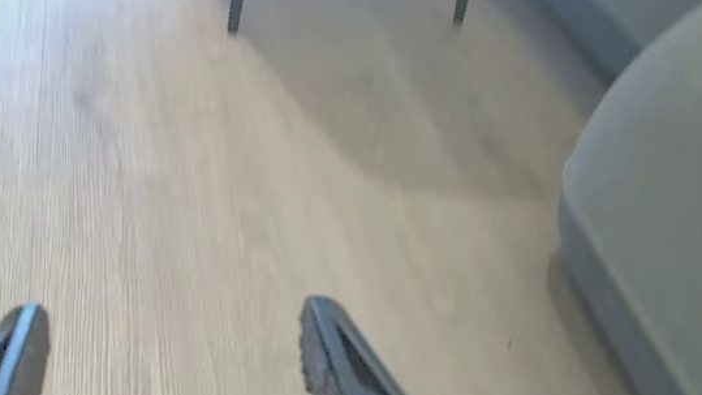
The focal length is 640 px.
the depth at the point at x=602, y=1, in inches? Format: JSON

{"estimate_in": 41.7}

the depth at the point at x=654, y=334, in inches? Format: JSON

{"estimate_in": 23.6}

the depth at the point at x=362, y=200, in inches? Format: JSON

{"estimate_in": 32.1}

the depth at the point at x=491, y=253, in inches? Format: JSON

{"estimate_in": 31.6}

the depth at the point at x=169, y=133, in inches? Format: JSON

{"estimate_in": 32.6}

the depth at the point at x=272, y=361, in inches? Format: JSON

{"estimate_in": 24.8}

